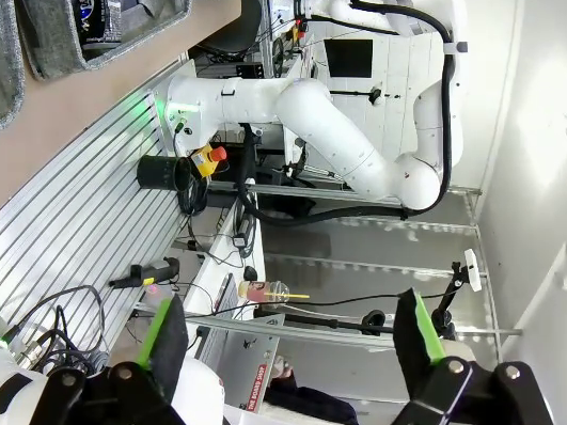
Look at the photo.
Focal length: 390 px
> Please report the distance between the lens and point (547, 62). [m] No need to be exact.
around 2.2 m
> Would you say point (290, 73) or point (29, 242) is farther from the camera?
point (290, 73)
> point (564, 53) further than 4 m from cam
nope
> Given point (566, 398) and point (470, 211), return the one closer to the camera.
point (566, 398)
> Point (29, 242) and point (564, 53): distance? [m] No need to be exact.
around 2.9 m
